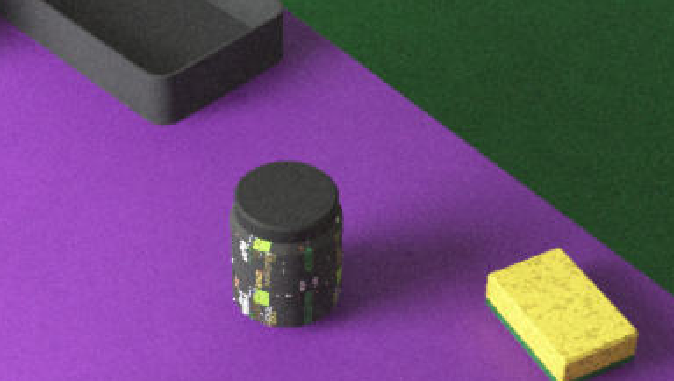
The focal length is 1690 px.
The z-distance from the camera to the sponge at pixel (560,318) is 1.13 meters.
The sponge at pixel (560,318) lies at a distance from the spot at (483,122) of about 1.35 meters.
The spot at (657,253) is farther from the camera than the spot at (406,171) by 0.99 meters.
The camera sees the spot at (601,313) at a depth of 1.13 meters.
